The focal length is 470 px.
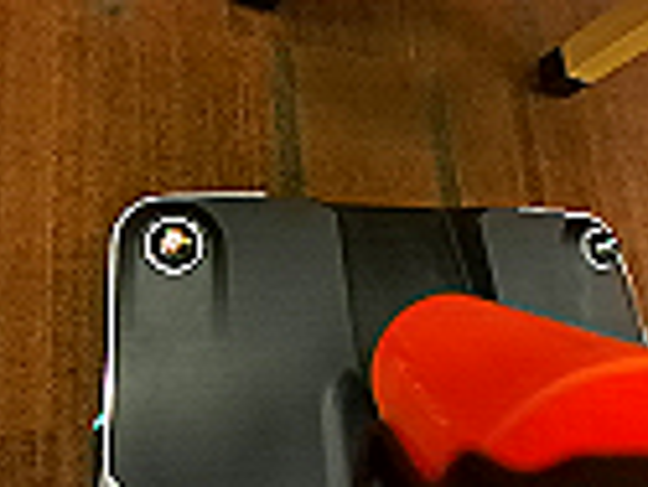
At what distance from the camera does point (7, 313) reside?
635 millimetres

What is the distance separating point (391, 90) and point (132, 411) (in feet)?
2.488

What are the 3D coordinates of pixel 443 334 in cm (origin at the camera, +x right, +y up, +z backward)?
(3.8, -2.9, -15.2)

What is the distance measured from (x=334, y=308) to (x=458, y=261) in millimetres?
211

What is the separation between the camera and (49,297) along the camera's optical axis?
656mm

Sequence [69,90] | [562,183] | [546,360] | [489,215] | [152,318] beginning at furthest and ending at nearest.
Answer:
[562,183] → [69,90] → [489,215] → [152,318] → [546,360]

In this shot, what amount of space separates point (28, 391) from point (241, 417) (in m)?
0.382

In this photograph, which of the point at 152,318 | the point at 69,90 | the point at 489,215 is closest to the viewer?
the point at 152,318

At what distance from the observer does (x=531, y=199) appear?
1.023 metres

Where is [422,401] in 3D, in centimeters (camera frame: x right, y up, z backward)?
(2.7, -4.3, -12.8)

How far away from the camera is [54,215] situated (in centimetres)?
68.2

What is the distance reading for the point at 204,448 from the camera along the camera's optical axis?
0.413 meters

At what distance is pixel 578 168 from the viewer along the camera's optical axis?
1.084 metres

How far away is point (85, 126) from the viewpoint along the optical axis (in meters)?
0.716

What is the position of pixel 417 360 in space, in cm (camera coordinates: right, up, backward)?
(2.8, -3.6, -14.4)

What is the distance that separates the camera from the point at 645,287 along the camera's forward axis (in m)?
1.070

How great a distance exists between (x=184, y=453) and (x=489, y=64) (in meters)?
0.977

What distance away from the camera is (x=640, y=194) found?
1128 mm

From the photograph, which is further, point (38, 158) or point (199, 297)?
point (38, 158)

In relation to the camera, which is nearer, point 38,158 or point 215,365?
point 215,365

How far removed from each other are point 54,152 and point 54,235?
12.6cm

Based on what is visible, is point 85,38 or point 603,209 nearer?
point 85,38

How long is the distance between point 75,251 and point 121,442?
0.376 meters
